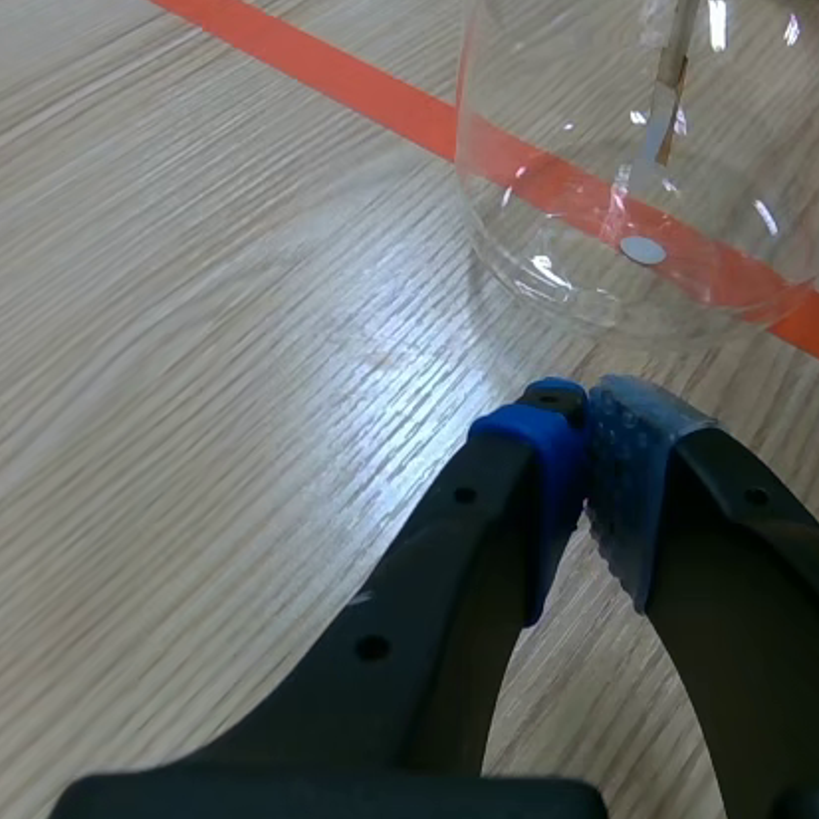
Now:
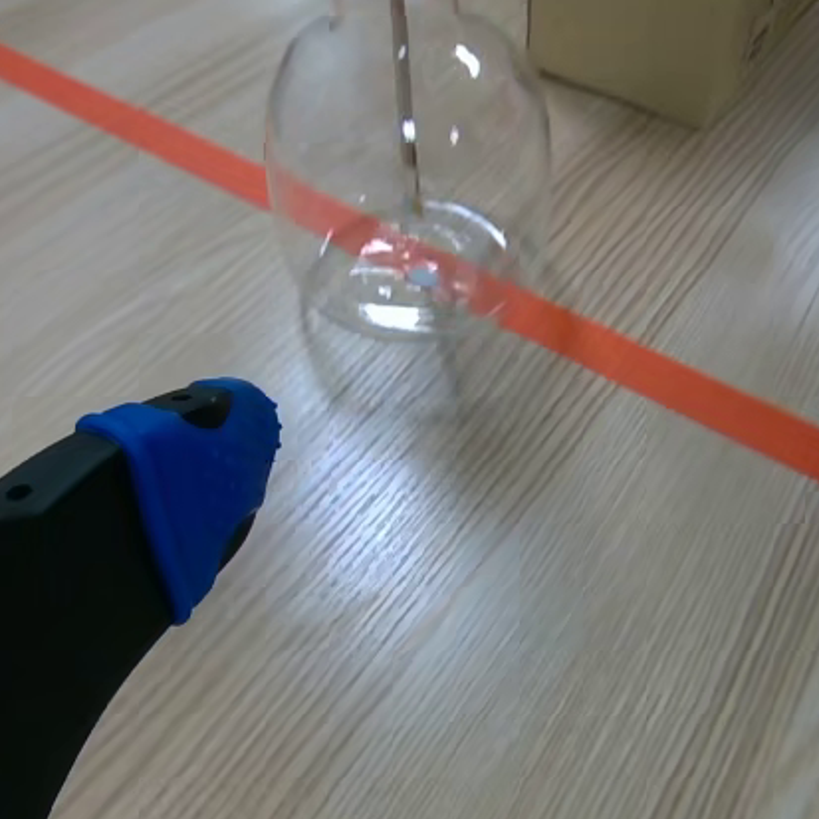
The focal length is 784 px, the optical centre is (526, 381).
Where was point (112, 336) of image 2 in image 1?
[205, 311]
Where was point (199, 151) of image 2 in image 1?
[316, 54]
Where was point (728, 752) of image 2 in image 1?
out of view
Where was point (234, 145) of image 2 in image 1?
[363, 48]
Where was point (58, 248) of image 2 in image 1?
[128, 178]
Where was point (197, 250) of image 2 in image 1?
[320, 191]
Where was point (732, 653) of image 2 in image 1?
out of view
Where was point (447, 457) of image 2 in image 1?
hidden
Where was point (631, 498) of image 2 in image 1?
out of view
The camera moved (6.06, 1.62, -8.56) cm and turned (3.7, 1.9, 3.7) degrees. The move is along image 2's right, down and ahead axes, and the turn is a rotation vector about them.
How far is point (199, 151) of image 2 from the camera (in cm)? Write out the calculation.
Match in image 1: (316, 54)
Lens distortion: small
With the camera's turn undone = (316, 54) rotated by (-3.7, -1.9, -3.7) degrees = (274, 124)
Parallax in x = 274 - 199 = 75 px
Pixels from centre = 274 - 526 = -252 px
Depth = (focal length * move right - pixels from centre * move ahead) / parallax = (784 * 6.06 - (-252) * (-8.56)) / 75 = (4751.04 - 2157.12) / 75 = 2593.92 / 75 = 34.6 cm
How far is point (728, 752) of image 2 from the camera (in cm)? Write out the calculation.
Match in image 1: out of view, so can't triangulate
Estimated depth: about 19.3 cm
